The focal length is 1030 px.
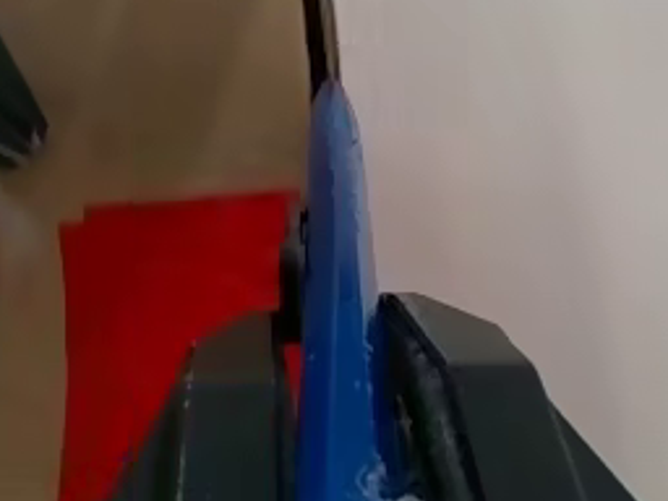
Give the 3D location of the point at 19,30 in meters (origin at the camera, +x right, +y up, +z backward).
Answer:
(-0.049, 0.034, -0.158)

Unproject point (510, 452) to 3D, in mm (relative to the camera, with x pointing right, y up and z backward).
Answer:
(12, -13, -69)

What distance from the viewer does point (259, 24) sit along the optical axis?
0.160 m

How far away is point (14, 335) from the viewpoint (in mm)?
140

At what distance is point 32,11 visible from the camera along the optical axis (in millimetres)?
159

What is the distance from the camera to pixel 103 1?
161mm

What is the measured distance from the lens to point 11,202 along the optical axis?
0.147m

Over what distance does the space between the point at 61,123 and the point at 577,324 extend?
10.8 centimetres

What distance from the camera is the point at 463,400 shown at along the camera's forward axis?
2.85 inches

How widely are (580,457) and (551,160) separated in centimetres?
15.4

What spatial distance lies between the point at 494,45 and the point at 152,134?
103 millimetres

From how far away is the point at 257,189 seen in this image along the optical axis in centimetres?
14.8

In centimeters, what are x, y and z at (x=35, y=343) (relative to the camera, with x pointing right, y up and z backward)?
(-4.1, -1.3, -13.9)

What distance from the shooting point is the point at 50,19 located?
0.159 metres

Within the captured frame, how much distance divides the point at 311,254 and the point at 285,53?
0.069m

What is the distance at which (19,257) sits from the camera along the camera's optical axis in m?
0.144
